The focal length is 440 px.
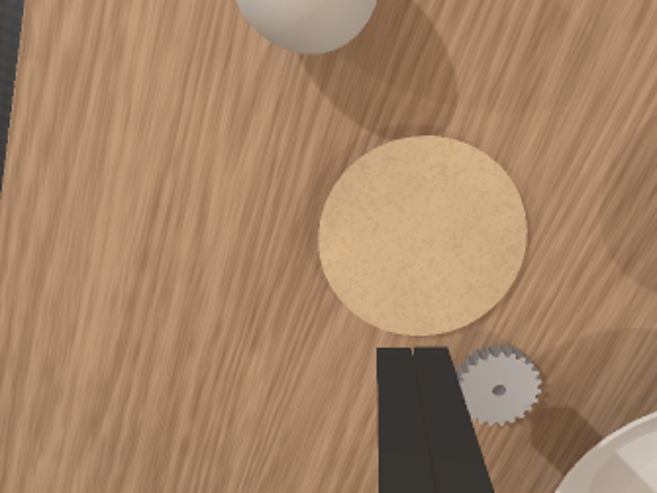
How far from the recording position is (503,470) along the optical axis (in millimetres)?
239

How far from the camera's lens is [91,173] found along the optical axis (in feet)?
0.674

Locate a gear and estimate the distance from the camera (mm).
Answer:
(506,387), 212 mm

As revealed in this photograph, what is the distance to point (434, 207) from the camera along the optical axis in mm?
192

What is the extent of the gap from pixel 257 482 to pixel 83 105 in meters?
0.208

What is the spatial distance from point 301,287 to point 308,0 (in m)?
0.124

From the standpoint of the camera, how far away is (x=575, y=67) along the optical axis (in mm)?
171

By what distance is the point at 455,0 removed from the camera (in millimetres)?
169

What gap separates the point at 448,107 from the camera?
0.181 meters

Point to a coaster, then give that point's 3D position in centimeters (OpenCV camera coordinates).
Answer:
(422, 234), at (4.4, -0.5, 19.6)

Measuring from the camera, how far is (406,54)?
177 mm

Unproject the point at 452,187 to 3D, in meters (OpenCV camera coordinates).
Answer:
(0.056, -0.026, 0.188)

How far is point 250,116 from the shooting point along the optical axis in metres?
0.191

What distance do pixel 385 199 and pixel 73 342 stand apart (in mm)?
168

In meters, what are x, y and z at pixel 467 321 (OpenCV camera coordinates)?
(0.069, 0.036, 0.208)
